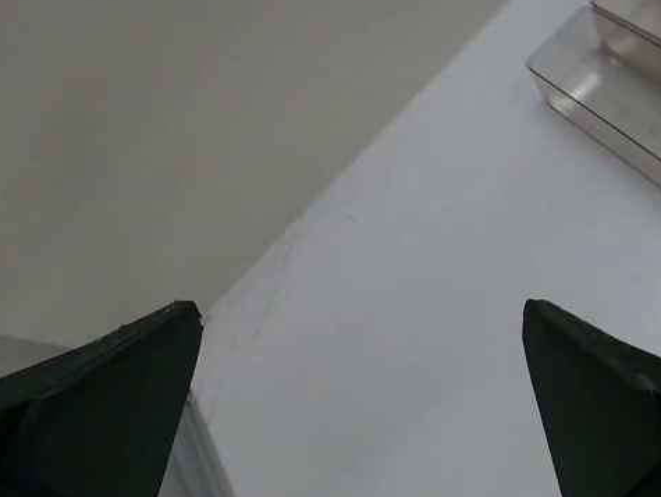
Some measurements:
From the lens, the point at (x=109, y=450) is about 106 mm away.
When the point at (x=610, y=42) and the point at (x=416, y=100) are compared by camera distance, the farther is the point at (x=416, y=100).
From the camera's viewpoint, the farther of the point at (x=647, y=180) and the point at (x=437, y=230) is the point at (x=437, y=230).
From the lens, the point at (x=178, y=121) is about 511 mm away.
